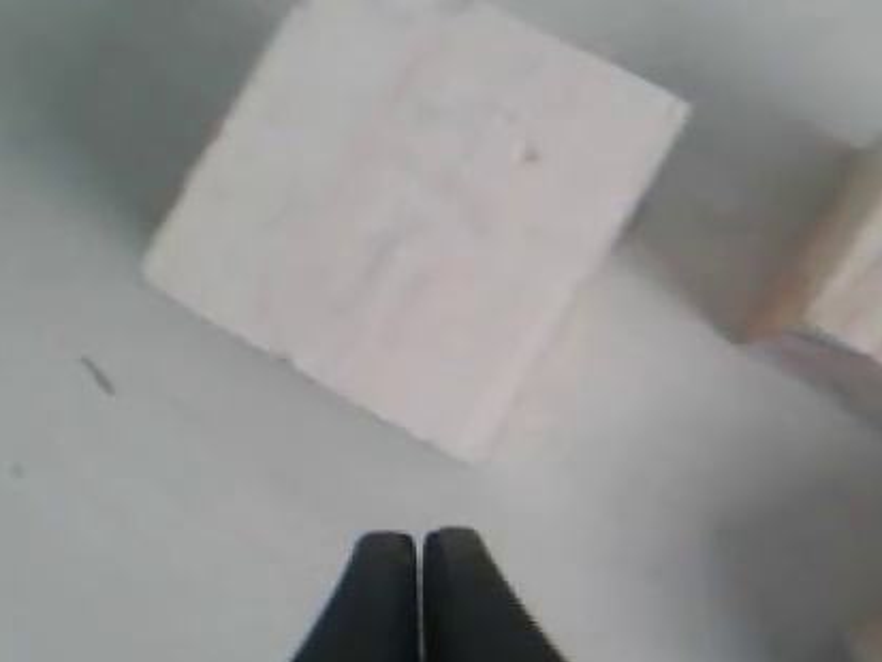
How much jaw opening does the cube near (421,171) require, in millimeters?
The true width of the cube near (421,171) is 75 millimeters.
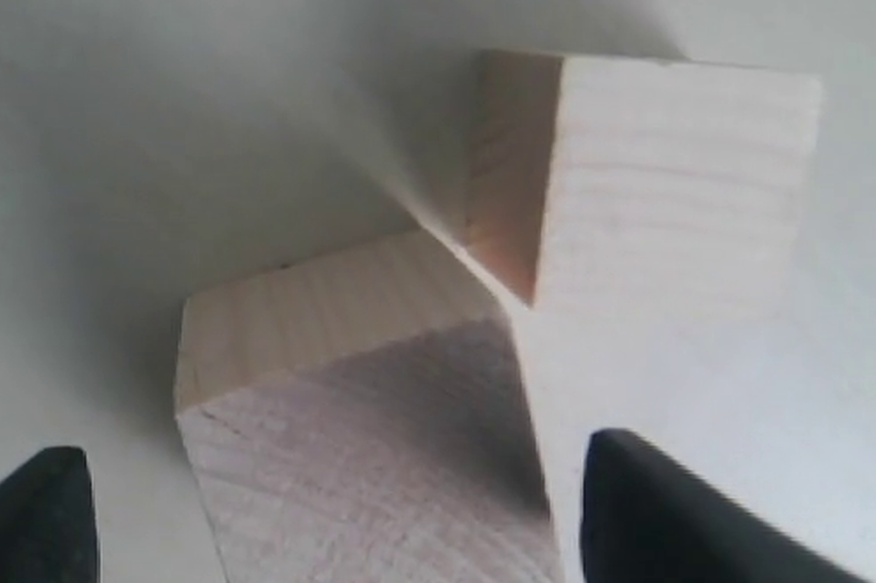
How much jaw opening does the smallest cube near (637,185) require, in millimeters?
The true width of the smallest cube near (637,185) is 36 millimeters.
